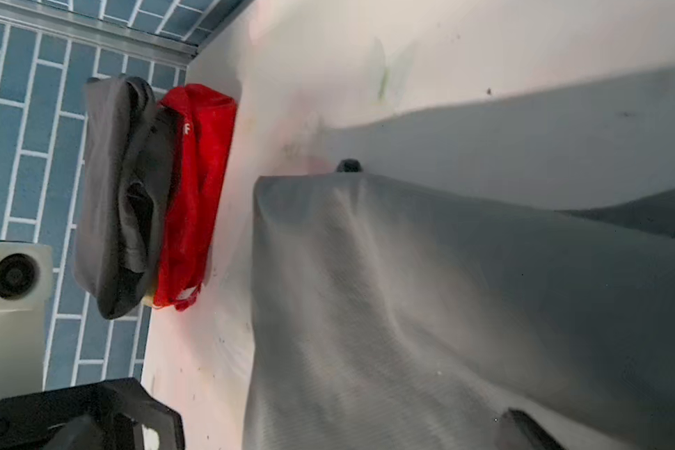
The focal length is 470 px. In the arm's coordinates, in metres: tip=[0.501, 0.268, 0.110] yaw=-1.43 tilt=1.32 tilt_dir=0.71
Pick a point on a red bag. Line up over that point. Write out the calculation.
Red bag: at (203, 108)
Spot straight below the gripper: (580, 434)
Error right in the image ~ -0.270 m
Error up in the image ~ 0.257 m
Image right, in the arm's axes = (cos(yaw), sin(yaw)) = (cos(-1.43), sin(-1.43)) = (0.140, -0.990)
Image up, in the arm's axes = (-sin(yaw), cos(yaw)) = (0.990, 0.140)
Move = error right * image right + error up * image up = -0.270 * (0.140, -0.990) + 0.257 * (0.990, 0.140) = (0.217, 0.303) m
Target = tip + move = (0.501, 0.268) + (0.217, 0.303) = (0.718, 0.571) m
Distance to move = sqrt(0.217**2 + 0.303**2) = 0.373 m
Lined up already (within 0.02 m)? 0.373 >= 0.02, so no
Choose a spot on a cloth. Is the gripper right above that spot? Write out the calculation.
Cloth: at (129, 125)
Spot straight below the gripper: (580, 434)
Error right in the image ~ -0.282 m
Error up in the image ~ 0.229 m
Image right, in the arm's axes = (cos(yaw), sin(yaw)) = (cos(-1.43), sin(-1.43)) = (0.140, -0.990)
Image up, in the arm's axes = (-sin(yaw), cos(yaw)) = (0.990, 0.140)
Move = error right * image right + error up * image up = -0.282 * (0.140, -0.990) + 0.229 * (0.990, 0.140) = (0.187, 0.311) m
Target = tip + move = (0.501, 0.268) + (0.187, 0.311) = (0.688, 0.579) m
Distance to move = sqrt(0.187**2 + 0.311**2) = 0.363 m
Lined up (within 0.02 m)? 0.363 >= 0.02, so no
